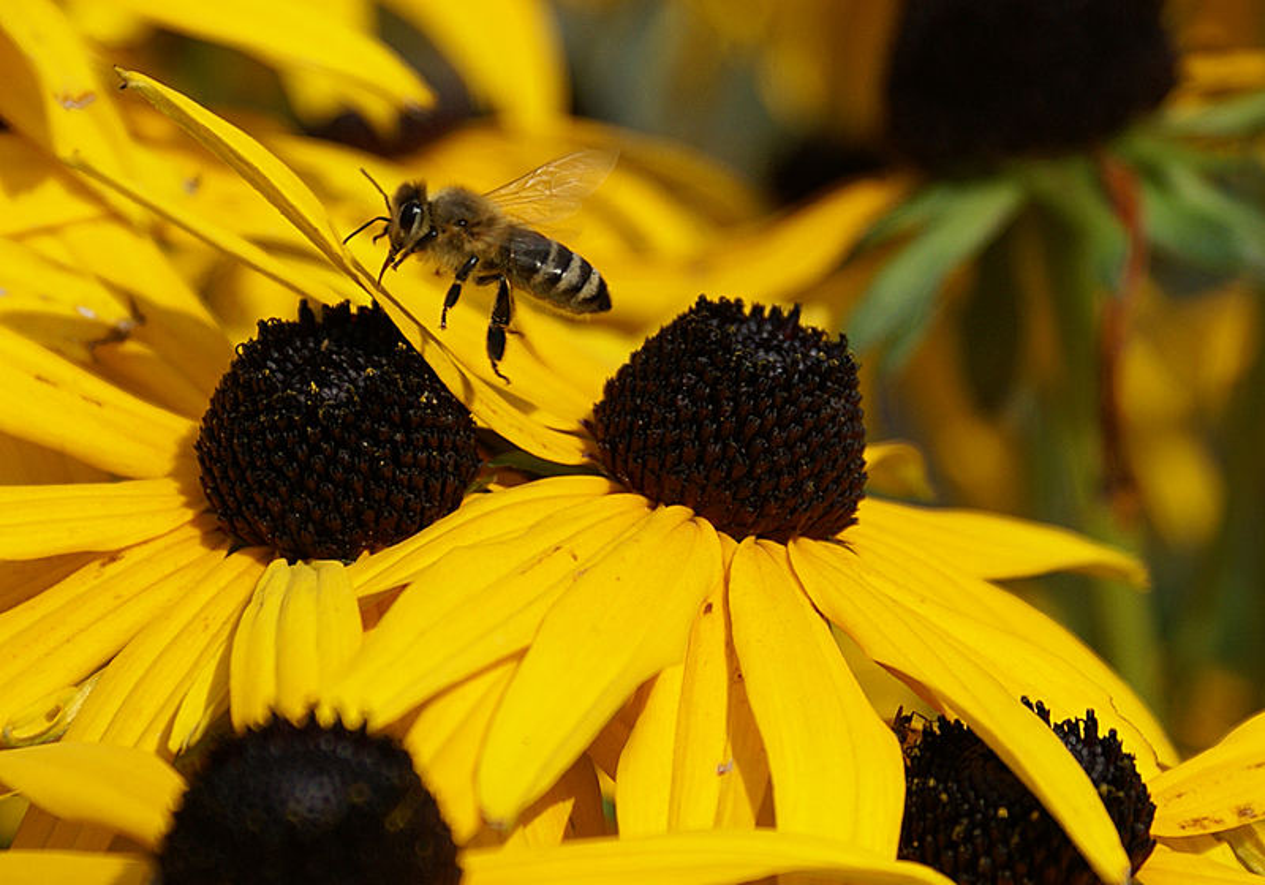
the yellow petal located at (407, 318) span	0.030 m
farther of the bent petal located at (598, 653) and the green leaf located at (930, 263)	the green leaf
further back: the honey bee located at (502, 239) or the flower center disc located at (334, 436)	the honey bee
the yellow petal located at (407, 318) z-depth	0.141 m
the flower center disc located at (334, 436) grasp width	0.014 m
